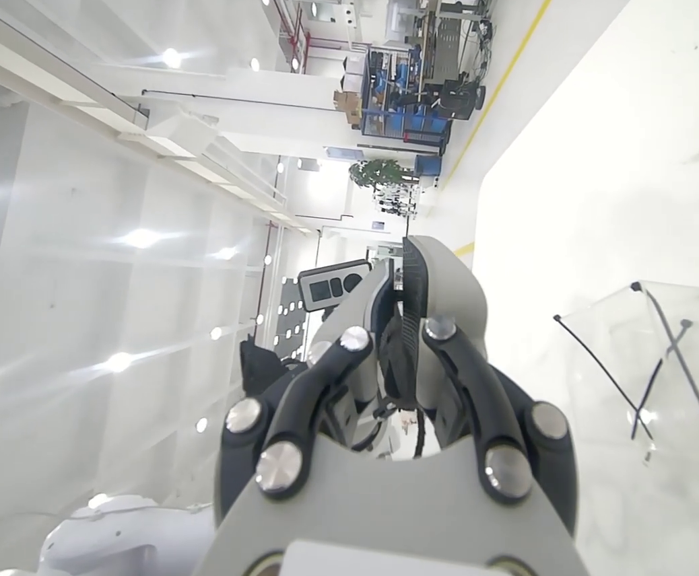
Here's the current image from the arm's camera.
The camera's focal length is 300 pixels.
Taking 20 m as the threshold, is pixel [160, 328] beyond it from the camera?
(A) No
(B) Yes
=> A
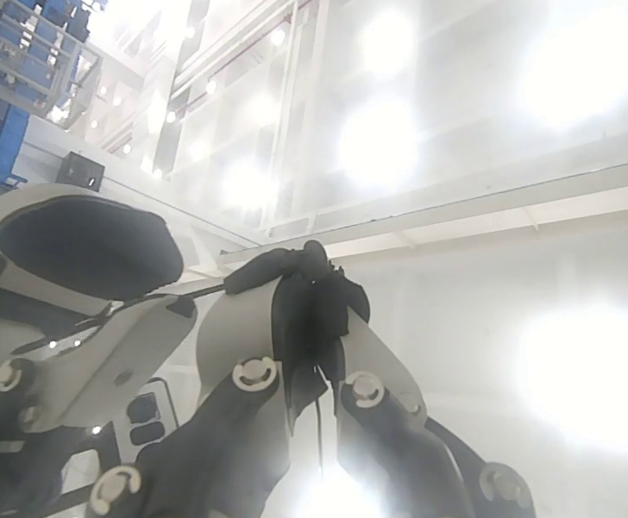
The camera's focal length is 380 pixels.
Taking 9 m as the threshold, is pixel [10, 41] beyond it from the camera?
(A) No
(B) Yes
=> A
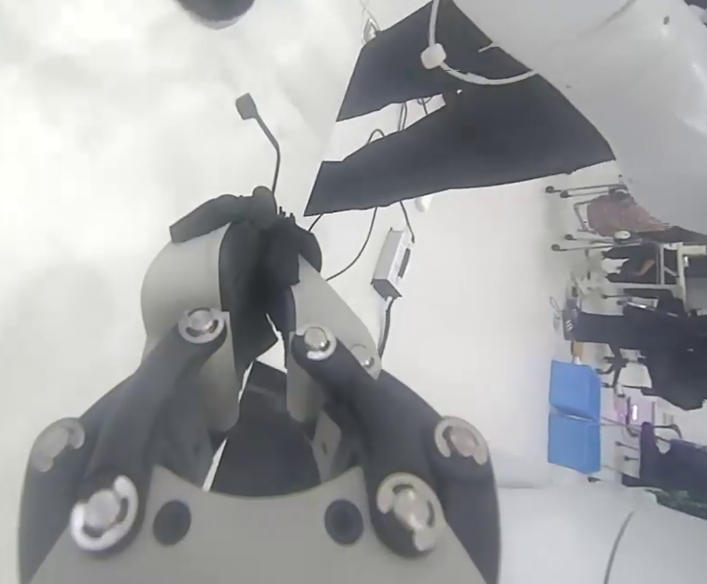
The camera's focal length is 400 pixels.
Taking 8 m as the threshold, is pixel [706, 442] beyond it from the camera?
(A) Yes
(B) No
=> B
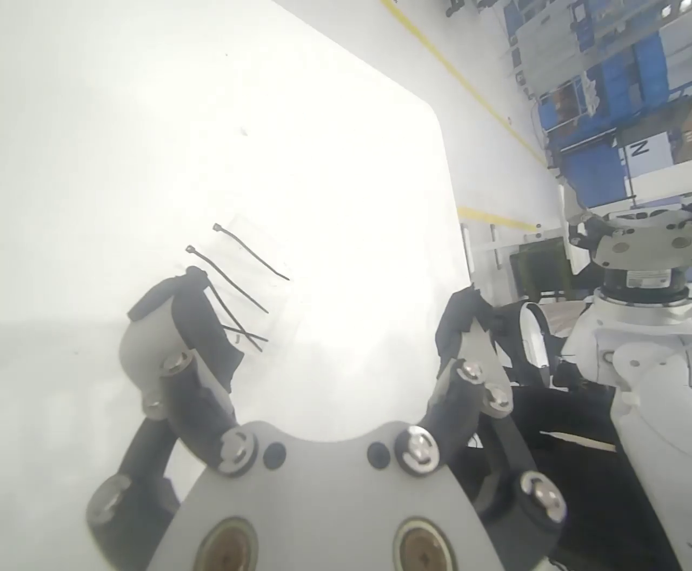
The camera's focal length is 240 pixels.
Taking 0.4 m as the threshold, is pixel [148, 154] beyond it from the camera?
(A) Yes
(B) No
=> B
